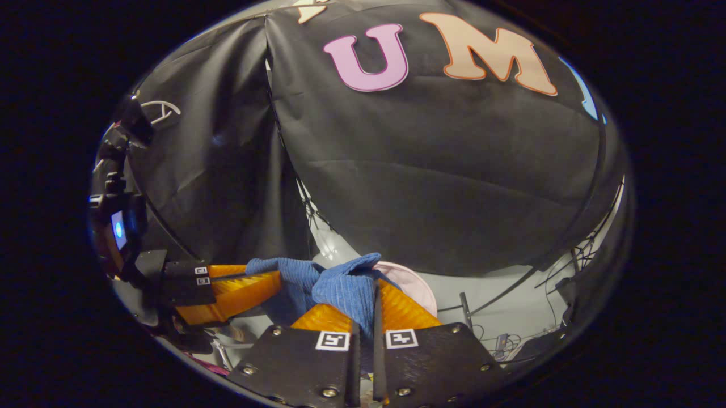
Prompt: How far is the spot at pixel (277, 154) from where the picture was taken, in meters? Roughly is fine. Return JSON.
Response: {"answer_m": 0.71}

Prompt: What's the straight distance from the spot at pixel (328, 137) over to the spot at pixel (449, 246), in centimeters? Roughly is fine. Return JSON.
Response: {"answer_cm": 71}

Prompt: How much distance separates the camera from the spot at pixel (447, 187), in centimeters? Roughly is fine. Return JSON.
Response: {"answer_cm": 54}

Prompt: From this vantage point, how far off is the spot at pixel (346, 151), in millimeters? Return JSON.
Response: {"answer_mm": 629}

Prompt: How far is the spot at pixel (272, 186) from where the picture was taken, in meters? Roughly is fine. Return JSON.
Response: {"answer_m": 0.74}

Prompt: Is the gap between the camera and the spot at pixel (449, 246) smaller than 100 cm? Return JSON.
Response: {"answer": true}

